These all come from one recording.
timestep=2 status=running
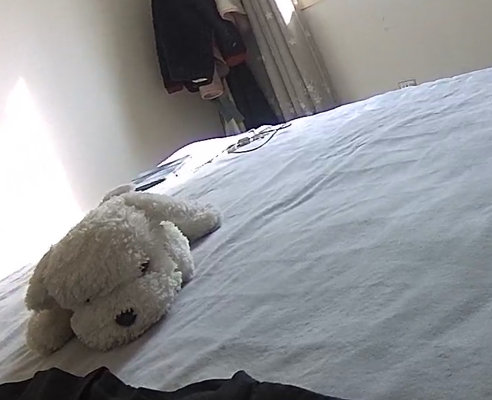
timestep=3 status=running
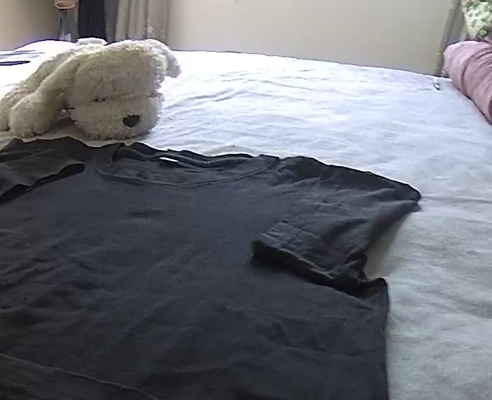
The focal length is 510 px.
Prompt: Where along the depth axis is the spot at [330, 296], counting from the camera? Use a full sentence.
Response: The distance between the lens and the spot at [330, 296] is 27.4 centimeters.

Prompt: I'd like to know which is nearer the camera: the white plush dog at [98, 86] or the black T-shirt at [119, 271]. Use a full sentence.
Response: Between the white plush dog at [98, 86] and the black T-shirt at [119, 271], the one more in the foreground is the black T-shirt.

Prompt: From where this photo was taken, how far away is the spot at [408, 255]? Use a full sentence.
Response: Measured from the camera, the spot at [408, 255] is 33.4 centimeters away.

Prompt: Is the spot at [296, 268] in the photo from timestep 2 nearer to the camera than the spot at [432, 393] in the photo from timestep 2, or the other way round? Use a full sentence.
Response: For the spot at [432, 393] in the photo from timestep 2 versus the spot at [296, 268] in the photo from timestep 2, closer to the camera is the spot at [432, 393] in the photo from timestep 2.

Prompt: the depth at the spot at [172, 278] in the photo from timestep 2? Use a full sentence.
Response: From where the picture was taken, the spot at [172, 278] in the photo from timestep 2 is about 46.9 centimeters away.

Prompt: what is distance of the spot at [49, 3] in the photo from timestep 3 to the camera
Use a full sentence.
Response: The camera sees the spot at [49, 3] in the photo from timestep 3 at a depth of 246.9 centimeters.

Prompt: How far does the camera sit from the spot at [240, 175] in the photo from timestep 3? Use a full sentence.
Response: Looking through the camera, the spot at [240, 175] in the photo from timestep 3 is about 45.9 centimeters away.

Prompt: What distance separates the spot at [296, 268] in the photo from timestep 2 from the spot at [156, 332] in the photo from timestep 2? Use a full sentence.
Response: Going straight from the spot at [296, 268] in the photo from timestep 2 to the spot at [156, 332] in the photo from timestep 2 covers 13.8 centimeters.

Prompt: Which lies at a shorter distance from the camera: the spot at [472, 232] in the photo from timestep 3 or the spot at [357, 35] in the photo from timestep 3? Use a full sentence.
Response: Of the two, the spot at [472, 232] in the photo from timestep 3 and the spot at [357, 35] in the photo from timestep 3, the one nearest the camera is the spot at [472, 232] in the photo from timestep 3.

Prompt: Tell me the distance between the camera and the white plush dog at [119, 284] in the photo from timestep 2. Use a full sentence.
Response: The white plush dog at [119, 284] in the photo from timestep 2 appears at a camera distance of 43.4 centimeters.

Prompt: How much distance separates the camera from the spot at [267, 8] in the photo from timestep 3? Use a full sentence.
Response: Measured from the camera, the spot at [267, 8] in the photo from timestep 3 is 244.0 centimeters away.

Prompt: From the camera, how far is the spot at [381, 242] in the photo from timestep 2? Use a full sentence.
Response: The photo places the spot at [381, 242] in the photo from timestep 2 at a depth of 37.9 centimeters.

